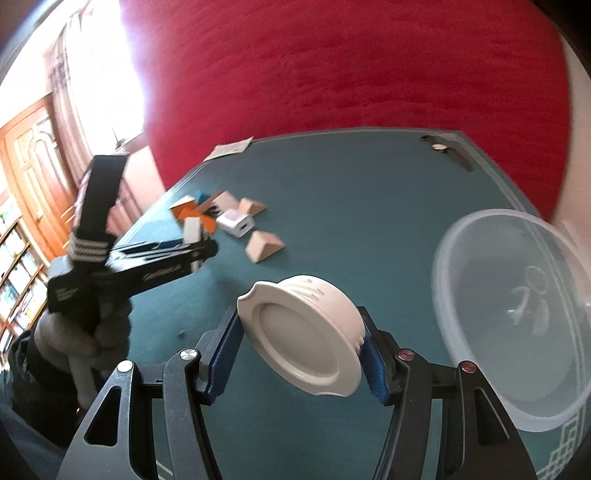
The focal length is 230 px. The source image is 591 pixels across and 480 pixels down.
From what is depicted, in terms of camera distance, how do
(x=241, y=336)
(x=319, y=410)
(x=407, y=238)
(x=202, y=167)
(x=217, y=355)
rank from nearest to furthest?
(x=217, y=355) → (x=241, y=336) → (x=319, y=410) → (x=407, y=238) → (x=202, y=167)

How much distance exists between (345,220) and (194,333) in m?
0.212

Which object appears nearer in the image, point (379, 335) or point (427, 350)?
point (379, 335)

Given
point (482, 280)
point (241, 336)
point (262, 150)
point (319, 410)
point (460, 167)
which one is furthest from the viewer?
point (262, 150)

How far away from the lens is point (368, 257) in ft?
0.723

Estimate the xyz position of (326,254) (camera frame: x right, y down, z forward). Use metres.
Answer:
(0.032, 0.004, 0.236)

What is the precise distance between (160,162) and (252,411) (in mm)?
1077

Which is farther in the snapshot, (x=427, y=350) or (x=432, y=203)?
(x=432, y=203)

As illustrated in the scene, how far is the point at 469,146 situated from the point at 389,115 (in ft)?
0.779

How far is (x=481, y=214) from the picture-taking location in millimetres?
174

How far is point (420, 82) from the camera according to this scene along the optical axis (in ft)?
1.340

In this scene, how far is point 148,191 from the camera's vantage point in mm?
1543

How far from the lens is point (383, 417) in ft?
0.369

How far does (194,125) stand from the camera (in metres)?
0.696

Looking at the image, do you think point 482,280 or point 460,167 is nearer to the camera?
point 482,280

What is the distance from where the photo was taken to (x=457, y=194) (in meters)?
0.262

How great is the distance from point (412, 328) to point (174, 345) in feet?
0.709

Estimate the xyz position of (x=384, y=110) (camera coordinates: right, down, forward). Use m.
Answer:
(0.241, -0.380, 0.503)

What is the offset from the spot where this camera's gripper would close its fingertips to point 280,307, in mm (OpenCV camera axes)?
(-8, -12, -34)

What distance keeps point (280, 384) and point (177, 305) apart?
150mm

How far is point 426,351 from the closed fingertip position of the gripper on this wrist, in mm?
105

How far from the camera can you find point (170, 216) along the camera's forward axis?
40.2cm

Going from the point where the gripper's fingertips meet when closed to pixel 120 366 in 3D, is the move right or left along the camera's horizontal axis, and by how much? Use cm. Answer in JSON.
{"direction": "left", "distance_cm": 6.8}

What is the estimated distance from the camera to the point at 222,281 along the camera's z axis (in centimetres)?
24.0

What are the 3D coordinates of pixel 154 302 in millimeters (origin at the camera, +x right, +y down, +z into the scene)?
(-174, 64, 238)

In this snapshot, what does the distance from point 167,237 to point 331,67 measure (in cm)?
58.1

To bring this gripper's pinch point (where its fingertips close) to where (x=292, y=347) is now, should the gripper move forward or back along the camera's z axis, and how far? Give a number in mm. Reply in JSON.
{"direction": "back", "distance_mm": 26}
